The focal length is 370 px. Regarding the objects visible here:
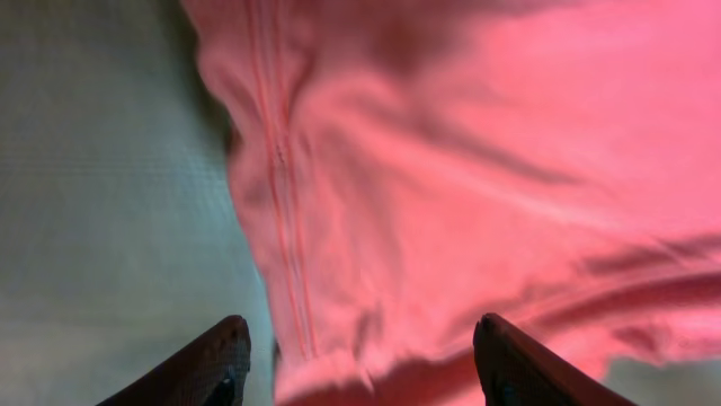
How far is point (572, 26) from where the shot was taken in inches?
5.29

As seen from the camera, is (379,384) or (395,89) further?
(379,384)

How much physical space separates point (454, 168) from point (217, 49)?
0.322 feet

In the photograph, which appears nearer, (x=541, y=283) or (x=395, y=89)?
(x=395, y=89)

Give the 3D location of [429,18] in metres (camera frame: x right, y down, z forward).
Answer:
(0.022, -0.063, 0.124)

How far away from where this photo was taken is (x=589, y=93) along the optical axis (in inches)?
5.85

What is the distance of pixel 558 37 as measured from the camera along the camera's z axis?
13.5 centimetres

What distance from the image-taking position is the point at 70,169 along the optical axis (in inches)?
4.85

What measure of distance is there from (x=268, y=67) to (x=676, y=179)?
0.200 meters

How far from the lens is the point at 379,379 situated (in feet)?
0.677

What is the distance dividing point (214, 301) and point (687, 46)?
0.224 m

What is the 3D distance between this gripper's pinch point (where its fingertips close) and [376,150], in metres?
0.072

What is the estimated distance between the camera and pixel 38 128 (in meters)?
0.116

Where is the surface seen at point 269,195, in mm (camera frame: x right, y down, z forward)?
(-36, -3, 142)

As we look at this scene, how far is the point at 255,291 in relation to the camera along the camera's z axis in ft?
0.530

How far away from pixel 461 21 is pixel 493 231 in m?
0.093

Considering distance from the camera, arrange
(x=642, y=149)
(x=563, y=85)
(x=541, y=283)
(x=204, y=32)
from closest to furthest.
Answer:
(x=204, y=32) → (x=563, y=85) → (x=642, y=149) → (x=541, y=283)

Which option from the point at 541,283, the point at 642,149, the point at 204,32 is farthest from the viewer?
the point at 541,283

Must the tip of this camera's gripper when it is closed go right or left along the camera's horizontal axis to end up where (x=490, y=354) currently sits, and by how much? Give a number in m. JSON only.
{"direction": "right", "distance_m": 0.031}

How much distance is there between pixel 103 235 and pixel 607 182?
218 mm

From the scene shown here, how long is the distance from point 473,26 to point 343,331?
0.146 metres

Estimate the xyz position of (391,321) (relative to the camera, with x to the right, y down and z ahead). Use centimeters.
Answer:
(1.4, 6.0, 18.7)

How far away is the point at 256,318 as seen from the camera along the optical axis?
0.169 m

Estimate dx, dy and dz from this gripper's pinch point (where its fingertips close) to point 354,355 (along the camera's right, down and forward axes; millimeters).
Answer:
(-4, 47, 98)

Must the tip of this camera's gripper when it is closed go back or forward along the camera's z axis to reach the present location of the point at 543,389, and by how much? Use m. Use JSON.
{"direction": "back", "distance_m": 0.033}

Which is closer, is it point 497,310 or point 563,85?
point 563,85

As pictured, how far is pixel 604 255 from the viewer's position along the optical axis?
196 mm
